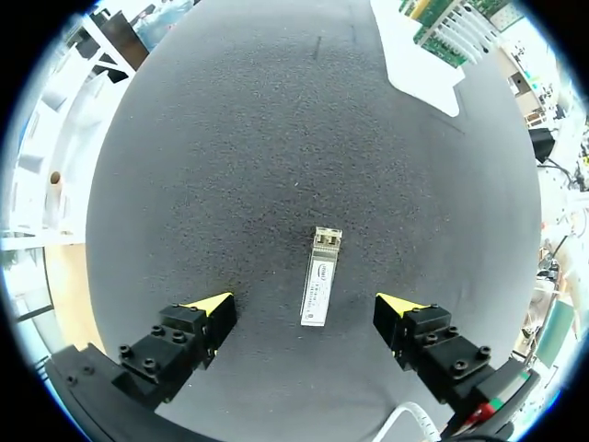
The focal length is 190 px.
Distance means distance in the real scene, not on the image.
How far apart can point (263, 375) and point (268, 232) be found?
0.323 ft

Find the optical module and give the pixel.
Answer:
(321,277)

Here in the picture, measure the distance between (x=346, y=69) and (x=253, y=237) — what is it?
14.2 cm

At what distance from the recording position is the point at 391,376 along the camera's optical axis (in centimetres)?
11.1

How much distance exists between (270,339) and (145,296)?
9.1 cm

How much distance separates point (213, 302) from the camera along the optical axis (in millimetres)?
84

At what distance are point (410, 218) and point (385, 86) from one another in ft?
0.35

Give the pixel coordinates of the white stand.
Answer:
(418, 56)

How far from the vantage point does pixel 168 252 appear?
0.10 m

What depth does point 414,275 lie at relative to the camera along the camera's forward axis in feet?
0.37

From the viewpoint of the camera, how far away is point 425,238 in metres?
0.12

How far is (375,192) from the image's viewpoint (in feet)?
0.37

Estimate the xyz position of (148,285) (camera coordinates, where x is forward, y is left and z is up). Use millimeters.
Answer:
(94, 104, -41)

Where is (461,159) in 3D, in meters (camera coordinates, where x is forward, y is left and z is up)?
(0.122, -0.140, 0.058)

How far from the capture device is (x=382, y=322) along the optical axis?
91 millimetres

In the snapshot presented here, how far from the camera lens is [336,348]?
0.350 feet
